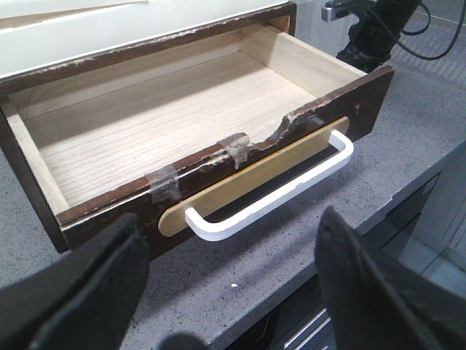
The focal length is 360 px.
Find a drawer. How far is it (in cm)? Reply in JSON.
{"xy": [136, 131], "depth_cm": 37.1}
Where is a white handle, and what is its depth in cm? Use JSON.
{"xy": [209, 231], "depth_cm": 24.2}
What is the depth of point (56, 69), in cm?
29.8
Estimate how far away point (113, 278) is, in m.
0.087
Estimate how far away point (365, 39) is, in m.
0.558
